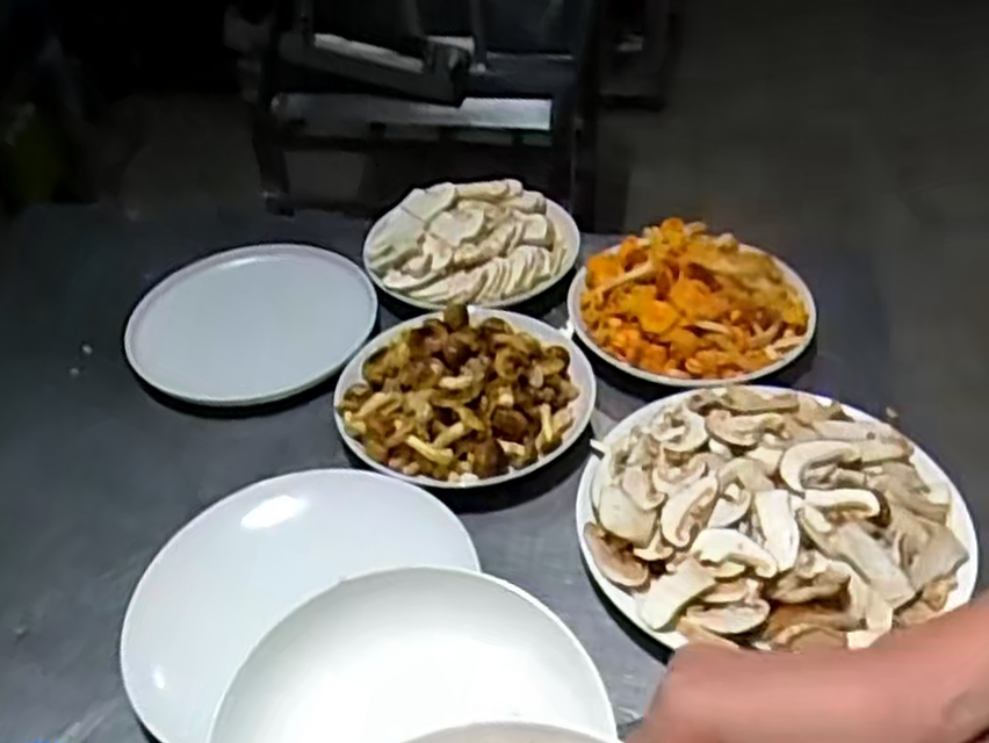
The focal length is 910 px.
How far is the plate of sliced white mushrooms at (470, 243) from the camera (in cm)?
103.8
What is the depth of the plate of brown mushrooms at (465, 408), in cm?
85.8
